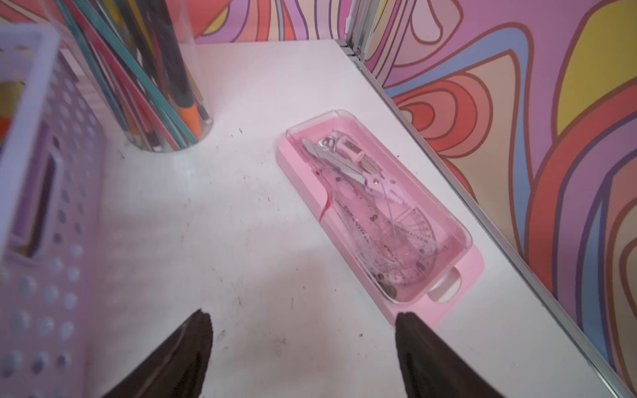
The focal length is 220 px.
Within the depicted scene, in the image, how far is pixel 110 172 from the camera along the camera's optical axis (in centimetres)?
19.6

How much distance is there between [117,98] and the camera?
0.180 metres

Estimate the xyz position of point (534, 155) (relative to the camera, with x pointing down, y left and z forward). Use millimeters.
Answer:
(-40, -227, 223)

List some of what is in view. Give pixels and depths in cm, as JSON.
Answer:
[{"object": "pink geometry case", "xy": [372, 213], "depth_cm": 20.2}]

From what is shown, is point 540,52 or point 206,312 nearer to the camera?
point 206,312

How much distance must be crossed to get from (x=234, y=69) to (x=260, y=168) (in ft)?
0.546

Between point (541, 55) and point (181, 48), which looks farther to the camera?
point (541, 55)

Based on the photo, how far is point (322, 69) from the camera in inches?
13.43

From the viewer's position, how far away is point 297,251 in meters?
0.186

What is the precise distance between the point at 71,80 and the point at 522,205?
42.7 cm

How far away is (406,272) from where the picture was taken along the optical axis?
0.179m

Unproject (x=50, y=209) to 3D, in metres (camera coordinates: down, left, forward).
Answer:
(0.006, 0.141, 0.122)

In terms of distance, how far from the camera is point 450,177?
30.5cm

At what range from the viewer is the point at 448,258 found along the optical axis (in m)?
0.190

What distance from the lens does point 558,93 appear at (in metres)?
0.199

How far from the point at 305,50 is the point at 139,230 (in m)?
0.339

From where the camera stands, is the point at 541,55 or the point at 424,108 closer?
the point at 541,55

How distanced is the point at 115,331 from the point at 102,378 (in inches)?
0.89
